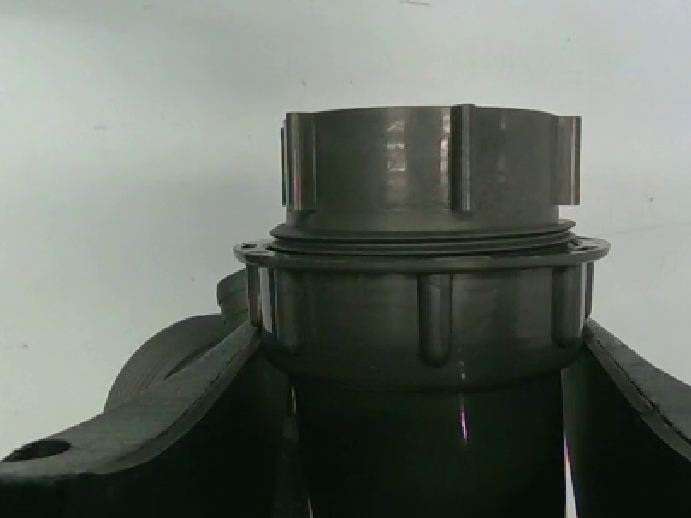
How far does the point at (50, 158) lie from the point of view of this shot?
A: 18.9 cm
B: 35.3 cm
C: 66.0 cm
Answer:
B
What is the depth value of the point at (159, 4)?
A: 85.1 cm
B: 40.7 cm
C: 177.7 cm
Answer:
B
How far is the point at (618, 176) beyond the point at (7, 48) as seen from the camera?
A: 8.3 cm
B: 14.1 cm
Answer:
B
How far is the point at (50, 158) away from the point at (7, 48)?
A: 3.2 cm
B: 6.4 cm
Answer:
B
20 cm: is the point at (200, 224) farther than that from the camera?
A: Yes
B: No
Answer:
A
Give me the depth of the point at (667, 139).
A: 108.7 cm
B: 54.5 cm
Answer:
B
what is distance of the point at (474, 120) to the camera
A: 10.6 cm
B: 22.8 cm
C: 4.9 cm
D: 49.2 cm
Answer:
A
